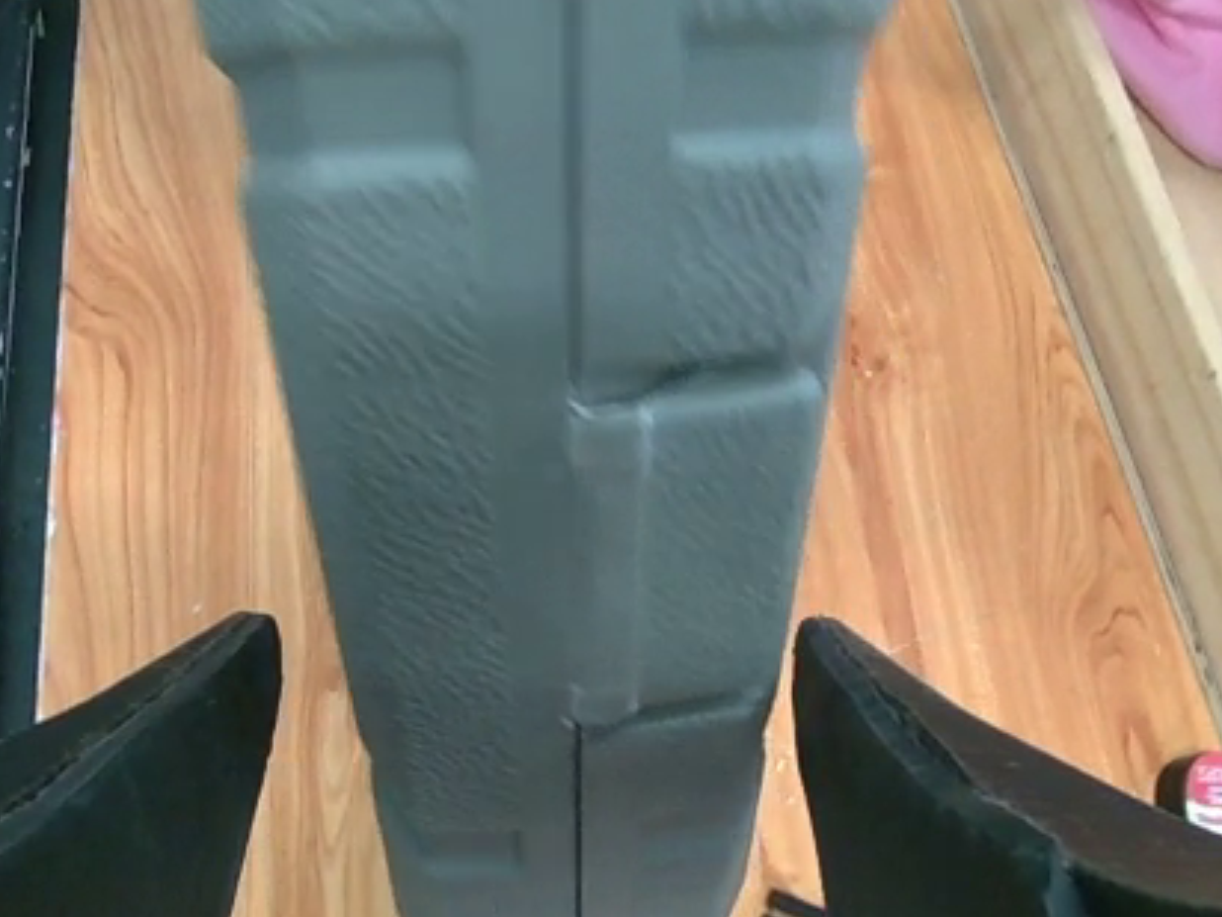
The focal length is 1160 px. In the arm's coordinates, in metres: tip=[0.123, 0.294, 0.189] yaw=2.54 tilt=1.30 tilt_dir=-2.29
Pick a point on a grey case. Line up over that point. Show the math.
Grey case: at (541, 34)
Going straight down, the gripper lands at: (531, 645)
Gap right in the image ≈ -0.030 m
Gap up in the image ≈ 0.017 m
Image right, in the arm's axes = (cos(yaw), sin(yaw)) = (cos(2.54), sin(2.54)) = (-0.824, 0.566)
Image up, in the arm's axes = (-sin(yaw), cos(yaw)) = (-0.566, -0.824)
Move = gap right · image right + gap up · image up = -0.030 · (-0.824, 0.566) + 0.017 · (-0.566, -0.824) = (0.015, -0.031) m
Goal = tip + move = (0.123, 0.294) + (0.015, -0.031) = (0.138, 0.263) m
Length of the move = √(0.015² + (-0.031)²) = 0.034 m
Lined up to begin with (within 0.02 m)? 0.034 ≥ 0.02, so no
